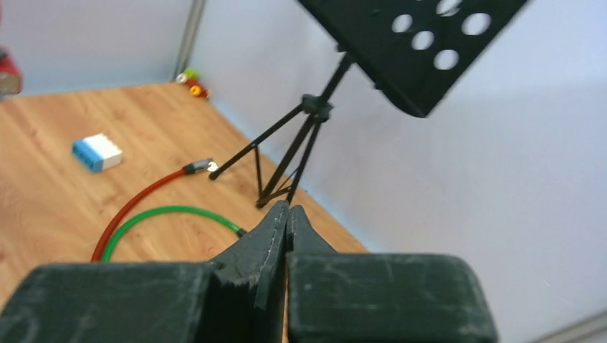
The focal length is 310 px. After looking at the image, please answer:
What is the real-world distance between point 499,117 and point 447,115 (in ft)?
0.30

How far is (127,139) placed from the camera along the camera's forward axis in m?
0.69

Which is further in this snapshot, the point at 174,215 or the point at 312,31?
the point at 312,31

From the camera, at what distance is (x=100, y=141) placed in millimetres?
609

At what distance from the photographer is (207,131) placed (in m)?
0.84

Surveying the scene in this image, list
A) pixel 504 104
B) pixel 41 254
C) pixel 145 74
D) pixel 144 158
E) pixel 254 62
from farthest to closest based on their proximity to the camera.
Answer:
pixel 145 74 > pixel 254 62 > pixel 144 158 > pixel 504 104 > pixel 41 254

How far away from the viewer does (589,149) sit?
0.54m

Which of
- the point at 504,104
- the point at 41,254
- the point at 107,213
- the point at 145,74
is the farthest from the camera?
the point at 145,74

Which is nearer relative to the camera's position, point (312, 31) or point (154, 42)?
point (312, 31)

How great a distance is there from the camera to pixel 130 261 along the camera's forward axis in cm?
53.3

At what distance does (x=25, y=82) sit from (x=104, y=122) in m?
0.19

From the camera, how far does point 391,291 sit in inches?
1.26

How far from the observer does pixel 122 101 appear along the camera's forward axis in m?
0.77

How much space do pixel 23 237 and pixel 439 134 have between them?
0.76m

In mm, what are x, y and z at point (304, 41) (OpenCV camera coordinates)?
(3, -317, 749)

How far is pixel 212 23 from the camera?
87.6 centimetres

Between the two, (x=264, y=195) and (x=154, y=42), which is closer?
(x=264, y=195)

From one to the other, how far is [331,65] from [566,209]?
560 millimetres

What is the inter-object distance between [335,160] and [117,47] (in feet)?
2.08

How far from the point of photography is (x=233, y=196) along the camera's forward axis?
0.72 m

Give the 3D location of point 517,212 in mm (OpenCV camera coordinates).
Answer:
(434, 83, 621)

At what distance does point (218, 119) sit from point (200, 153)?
18.0 centimetres

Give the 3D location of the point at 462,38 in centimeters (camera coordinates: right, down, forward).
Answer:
(17.0, -14.2, 32.6)
